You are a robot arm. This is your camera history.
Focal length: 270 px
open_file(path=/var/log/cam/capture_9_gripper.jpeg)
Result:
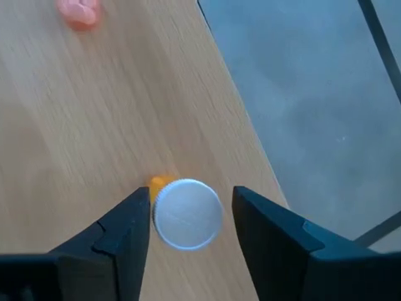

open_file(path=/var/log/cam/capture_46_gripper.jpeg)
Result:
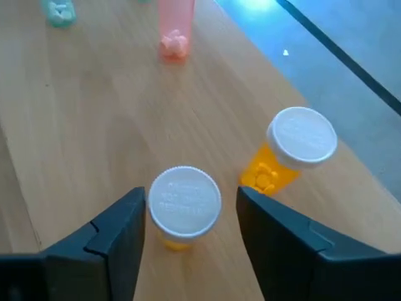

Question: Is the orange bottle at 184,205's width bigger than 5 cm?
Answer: no

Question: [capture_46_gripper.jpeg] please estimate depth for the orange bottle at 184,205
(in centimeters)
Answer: Close to 9.6 cm.

